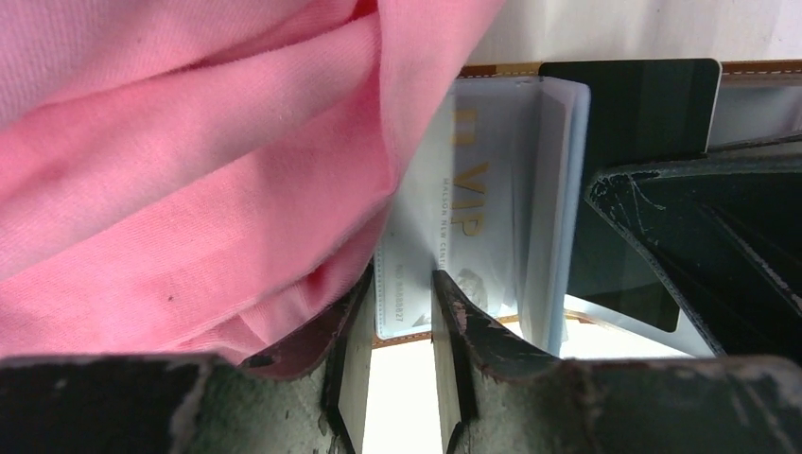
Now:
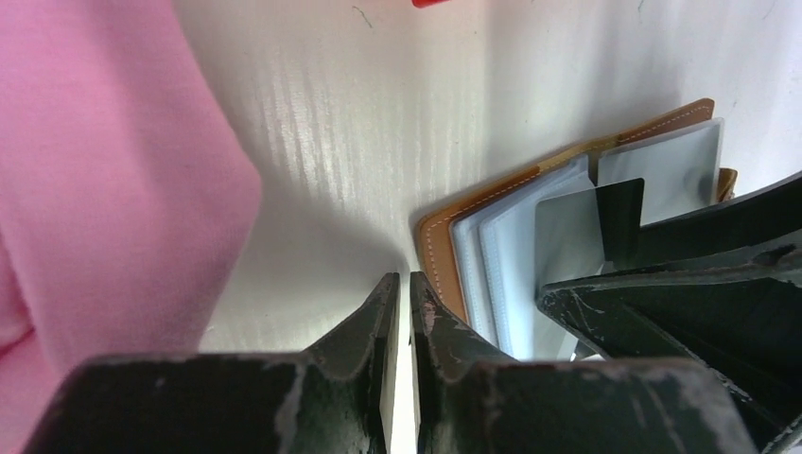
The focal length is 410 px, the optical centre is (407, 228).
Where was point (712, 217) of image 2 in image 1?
moved
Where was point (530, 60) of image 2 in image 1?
out of view
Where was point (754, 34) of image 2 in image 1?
out of view
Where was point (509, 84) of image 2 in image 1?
out of view
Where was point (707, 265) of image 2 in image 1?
moved
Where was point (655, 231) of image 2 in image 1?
moved
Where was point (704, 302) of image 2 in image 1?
moved
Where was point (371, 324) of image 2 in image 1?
on the gripper
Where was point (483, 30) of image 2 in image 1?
out of view
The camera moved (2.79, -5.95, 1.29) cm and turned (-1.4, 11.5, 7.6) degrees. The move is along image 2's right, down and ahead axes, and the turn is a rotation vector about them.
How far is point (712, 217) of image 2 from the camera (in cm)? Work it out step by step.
Match in image 1: it moved, so can't triangulate
Depth by eye: about 15.8 cm
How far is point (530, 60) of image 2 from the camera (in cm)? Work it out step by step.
Match in image 1: out of view, so can't triangulate
Depth by eye: about 14.4 cm
